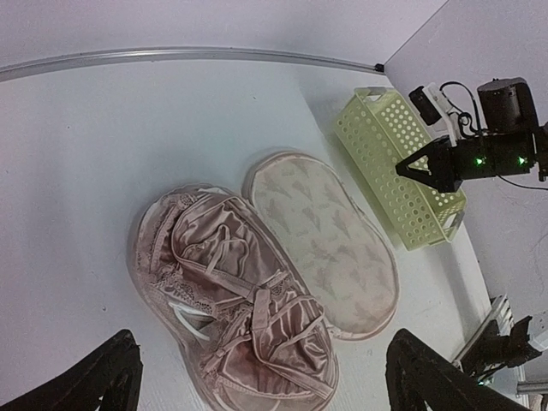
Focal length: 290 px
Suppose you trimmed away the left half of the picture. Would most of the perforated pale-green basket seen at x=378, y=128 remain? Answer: Yes
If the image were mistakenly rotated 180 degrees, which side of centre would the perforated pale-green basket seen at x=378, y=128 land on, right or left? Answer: Left
